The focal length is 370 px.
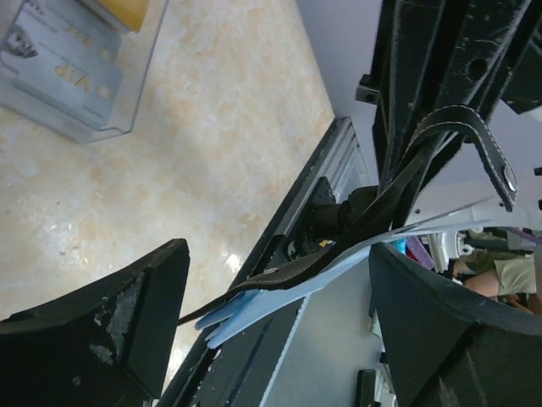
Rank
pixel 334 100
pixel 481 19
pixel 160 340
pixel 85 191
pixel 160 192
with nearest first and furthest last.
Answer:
pixel 160 340 < pixel 481 19 < pixel 85 191 < pixel 160 192 < pixel 334 100

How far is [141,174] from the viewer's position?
0.36 metres

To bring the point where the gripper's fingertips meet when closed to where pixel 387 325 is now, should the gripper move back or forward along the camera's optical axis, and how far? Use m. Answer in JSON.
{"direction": "back", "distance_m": 0.027}

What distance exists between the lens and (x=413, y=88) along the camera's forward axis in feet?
0.55

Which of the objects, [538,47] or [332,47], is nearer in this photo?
[538,47]

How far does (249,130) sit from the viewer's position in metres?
0.52

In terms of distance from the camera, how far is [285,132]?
1.982 feet

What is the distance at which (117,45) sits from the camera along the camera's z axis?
342mm

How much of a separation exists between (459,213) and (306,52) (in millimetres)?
402

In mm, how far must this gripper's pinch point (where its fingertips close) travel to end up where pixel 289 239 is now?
430

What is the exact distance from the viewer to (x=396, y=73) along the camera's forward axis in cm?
17.1

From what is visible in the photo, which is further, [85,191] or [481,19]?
[85,191]

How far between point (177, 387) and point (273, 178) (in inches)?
12.26

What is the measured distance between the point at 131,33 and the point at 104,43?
4.4 centimetres

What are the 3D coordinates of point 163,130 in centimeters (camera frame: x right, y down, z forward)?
(-11.4, -7.8, 39.2)

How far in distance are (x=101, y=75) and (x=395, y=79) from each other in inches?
9.58

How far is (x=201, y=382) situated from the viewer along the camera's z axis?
0.41m

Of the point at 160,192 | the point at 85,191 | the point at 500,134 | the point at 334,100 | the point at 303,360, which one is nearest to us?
the point at 85,191

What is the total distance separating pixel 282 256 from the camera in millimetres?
564

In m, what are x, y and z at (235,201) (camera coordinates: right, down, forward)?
(-0.047, -0.003, 0.483)

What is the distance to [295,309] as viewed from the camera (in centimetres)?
58.4

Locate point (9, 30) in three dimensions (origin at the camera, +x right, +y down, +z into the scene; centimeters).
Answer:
(-17.8, -11.8, 24.8)

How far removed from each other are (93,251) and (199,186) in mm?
145

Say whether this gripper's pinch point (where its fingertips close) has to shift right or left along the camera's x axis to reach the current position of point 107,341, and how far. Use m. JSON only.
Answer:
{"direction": "left", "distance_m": 0.038}

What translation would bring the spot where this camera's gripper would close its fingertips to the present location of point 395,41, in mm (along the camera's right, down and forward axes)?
(56, -94, 18)

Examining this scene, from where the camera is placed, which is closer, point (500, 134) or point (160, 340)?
point (160, 340)

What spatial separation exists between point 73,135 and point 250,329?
32.3 centimetres
